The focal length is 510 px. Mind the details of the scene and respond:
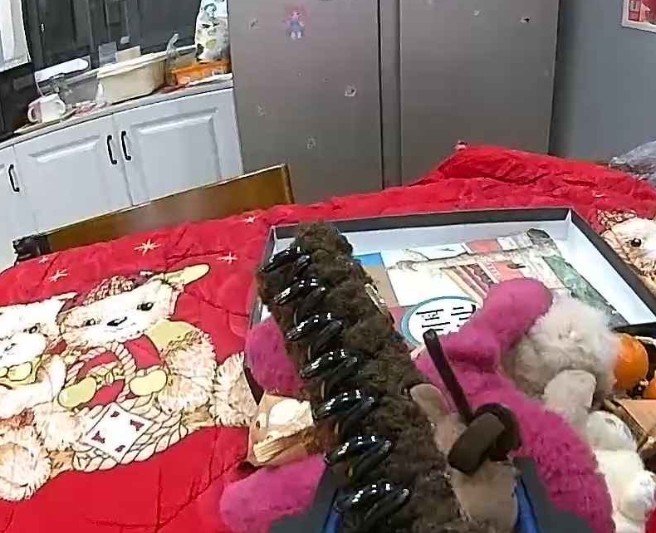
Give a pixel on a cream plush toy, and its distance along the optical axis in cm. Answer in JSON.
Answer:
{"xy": [570, 349], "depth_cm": 23.3}

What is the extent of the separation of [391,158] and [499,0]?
53.3cm

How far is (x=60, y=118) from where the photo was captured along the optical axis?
5.432 ft

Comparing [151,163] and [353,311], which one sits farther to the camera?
[151,163]

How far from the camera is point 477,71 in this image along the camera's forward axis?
1.273 m

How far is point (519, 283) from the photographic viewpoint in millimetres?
269

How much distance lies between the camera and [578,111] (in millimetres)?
1277

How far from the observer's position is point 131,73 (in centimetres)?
163.4

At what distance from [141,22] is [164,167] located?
74.9 centimetres

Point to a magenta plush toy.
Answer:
(528, 416)

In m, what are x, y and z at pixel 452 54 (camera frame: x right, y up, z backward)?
(0.302, 0.572, -1.251)

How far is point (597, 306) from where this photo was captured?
378 mm

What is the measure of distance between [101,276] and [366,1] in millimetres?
985

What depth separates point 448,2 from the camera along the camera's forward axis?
3.877 ft

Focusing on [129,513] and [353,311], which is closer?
[353,311]

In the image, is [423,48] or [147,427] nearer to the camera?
[147,427]

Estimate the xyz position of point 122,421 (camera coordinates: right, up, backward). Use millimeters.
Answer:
(-153, -104, -338)

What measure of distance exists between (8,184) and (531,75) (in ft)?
5.942

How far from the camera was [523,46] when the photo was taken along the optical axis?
1240 mm
